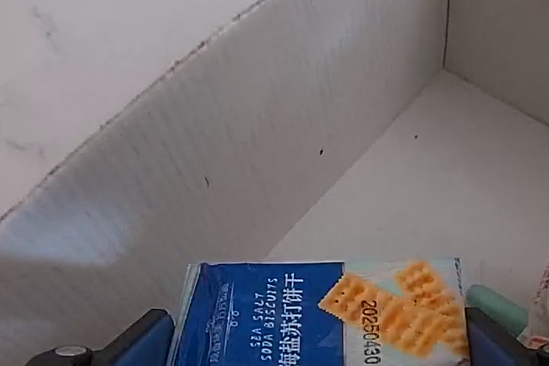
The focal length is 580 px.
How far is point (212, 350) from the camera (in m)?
0.133
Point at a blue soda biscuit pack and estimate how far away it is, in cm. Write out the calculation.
Location: (266, 334)
Opposite edges: (175, 338), (465, 332)
Apparent span = √((465 − 175)² + (338 − 332)²) = 290 px
True span ≈ 7.1 cm
Depth = focal length × true span / apparent span = 580 × 7.1 / 290 = 14.2 cm
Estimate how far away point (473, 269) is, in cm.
22.3
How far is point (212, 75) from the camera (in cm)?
16.1
